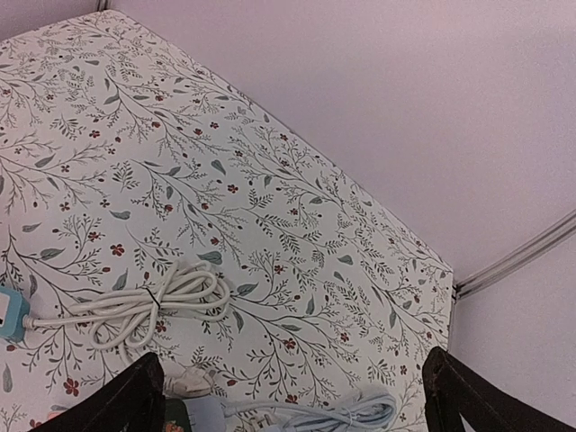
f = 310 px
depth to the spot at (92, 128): 0.39 m
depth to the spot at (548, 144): 0.40 m
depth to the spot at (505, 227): 0.53 m
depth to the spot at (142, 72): 0.51 m
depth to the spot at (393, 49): 0.44 m
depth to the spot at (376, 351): 0.42 m
